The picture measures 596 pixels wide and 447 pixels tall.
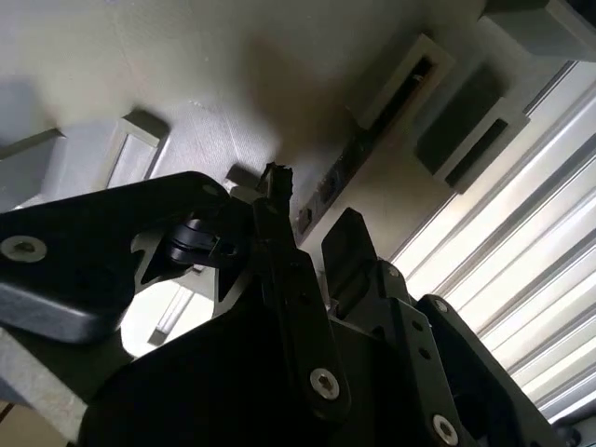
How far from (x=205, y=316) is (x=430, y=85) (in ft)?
0.55

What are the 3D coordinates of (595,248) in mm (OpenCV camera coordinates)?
(152, 13, 186)

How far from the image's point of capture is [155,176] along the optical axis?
16.7cm

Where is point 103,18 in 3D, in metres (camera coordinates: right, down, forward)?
(-0.073, -0.077, 0.137)

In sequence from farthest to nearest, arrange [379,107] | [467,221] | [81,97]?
[467,221] → [81,97] → [379,107]

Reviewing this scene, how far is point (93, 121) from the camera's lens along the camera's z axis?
0.15 meters

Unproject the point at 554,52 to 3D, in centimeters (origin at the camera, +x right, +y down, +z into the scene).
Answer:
(8.8, -5.8, 12.4)

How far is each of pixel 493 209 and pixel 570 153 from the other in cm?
4.0

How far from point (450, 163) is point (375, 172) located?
3.4 centimetres

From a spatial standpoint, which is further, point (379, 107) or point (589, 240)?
point (589, 240)

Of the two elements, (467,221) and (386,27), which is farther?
(467,221)

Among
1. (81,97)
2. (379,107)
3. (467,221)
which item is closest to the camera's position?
(379,107)

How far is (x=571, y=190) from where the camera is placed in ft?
0.56

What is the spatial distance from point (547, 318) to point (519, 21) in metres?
0.17

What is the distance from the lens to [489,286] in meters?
0.20

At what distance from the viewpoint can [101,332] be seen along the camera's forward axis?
64 millimetres

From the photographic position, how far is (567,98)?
152 mm

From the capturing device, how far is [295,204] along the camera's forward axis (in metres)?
0.17

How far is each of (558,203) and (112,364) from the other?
19.6cm

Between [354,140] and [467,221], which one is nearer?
[354,140]

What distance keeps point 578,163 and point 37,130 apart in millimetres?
240

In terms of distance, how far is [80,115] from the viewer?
0.506 ft

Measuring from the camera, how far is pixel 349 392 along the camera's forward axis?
6.4cm
